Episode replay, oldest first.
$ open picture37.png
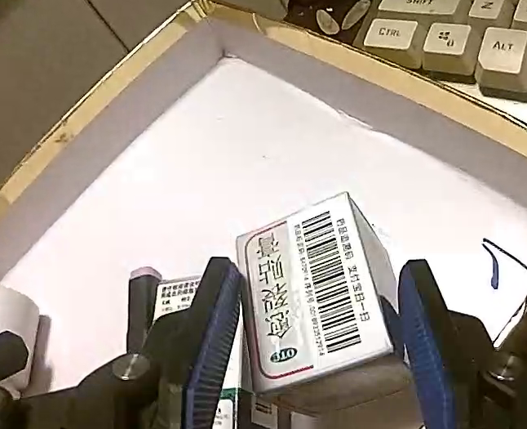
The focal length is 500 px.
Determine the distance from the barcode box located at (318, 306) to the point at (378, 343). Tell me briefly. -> Roughly 1.7 cm in a straight line.
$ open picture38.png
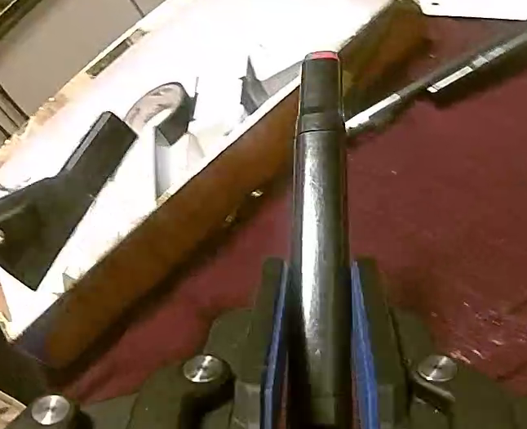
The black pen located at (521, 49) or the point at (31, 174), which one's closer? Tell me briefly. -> Going with the black pen located at (521, 49).
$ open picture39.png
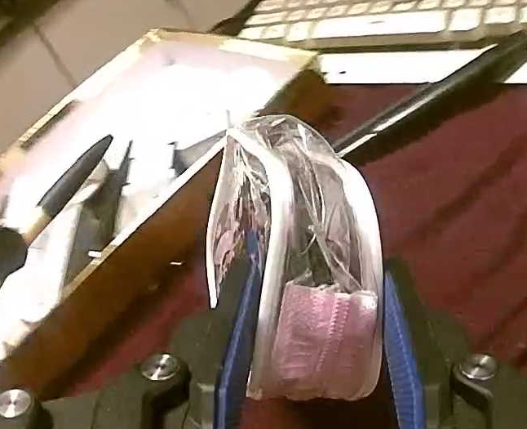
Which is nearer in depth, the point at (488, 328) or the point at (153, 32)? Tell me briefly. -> I'd say the point at (488, 328).
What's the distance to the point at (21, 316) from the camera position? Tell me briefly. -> Approximately 27.6 cm.
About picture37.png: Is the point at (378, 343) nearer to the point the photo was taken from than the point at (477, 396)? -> Nope
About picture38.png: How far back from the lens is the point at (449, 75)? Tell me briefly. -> Roughly 25.2 cm.
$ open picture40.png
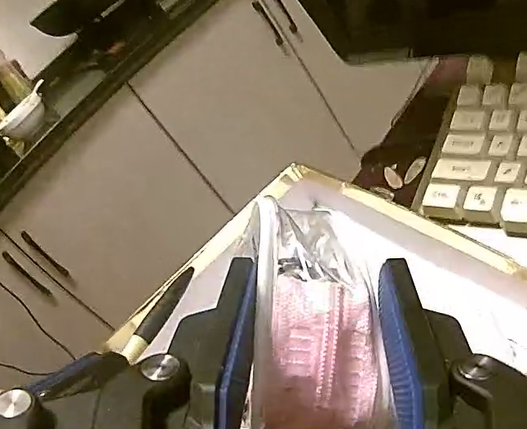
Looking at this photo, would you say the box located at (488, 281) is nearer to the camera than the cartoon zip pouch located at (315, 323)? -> Nope
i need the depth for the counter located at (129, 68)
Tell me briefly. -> About 95.1 cm from the camera.
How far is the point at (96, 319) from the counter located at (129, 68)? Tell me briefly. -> About 51.2 cm apart.
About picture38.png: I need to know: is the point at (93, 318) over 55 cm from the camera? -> Nope
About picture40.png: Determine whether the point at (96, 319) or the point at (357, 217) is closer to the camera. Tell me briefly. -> Looks like the point at (357, 217).
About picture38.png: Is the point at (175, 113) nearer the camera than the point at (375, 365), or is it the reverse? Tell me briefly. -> The point at (375, 365), it seems.
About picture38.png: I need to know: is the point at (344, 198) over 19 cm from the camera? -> Nope
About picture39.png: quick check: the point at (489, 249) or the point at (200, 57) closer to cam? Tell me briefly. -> The point at (489, 249) is closer.
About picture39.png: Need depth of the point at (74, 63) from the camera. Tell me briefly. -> I'd say 107.5 cm.
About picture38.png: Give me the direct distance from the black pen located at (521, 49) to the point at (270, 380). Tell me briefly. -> 23.9 cm or so.
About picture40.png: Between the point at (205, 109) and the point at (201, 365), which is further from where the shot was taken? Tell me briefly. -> Probably the point at (205, 109).
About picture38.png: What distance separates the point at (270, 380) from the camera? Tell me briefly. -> It's about 8.4 cm away.
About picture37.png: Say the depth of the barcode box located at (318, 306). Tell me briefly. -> About 11.8 cm from the camera.
